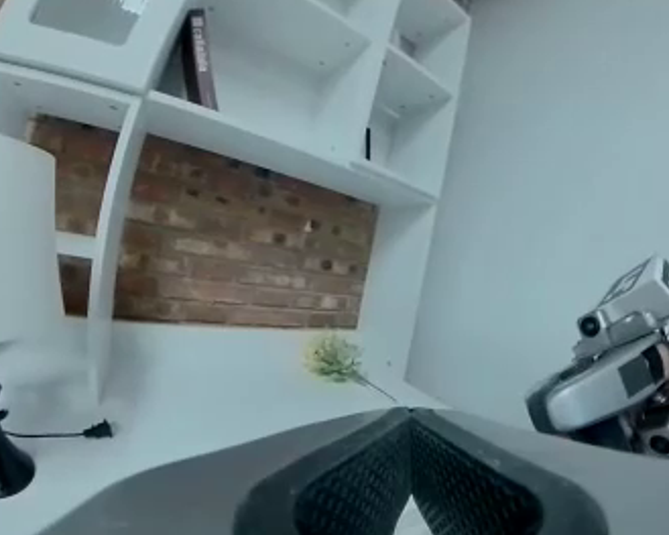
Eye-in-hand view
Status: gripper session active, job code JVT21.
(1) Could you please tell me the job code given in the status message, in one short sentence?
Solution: The job code is JVT21.
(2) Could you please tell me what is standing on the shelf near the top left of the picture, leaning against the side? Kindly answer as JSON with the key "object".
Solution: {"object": "book"}
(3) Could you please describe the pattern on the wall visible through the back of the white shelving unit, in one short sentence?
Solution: The wall has a brick pattern in brown and reddish tones.
(4) Which of the flowers located at x=338, y=357 and the point at x=306, y=188 is at the front, depth-wise?
Solution: The flowers located at x=338, y=357
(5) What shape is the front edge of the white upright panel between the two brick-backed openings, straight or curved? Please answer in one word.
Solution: Curved
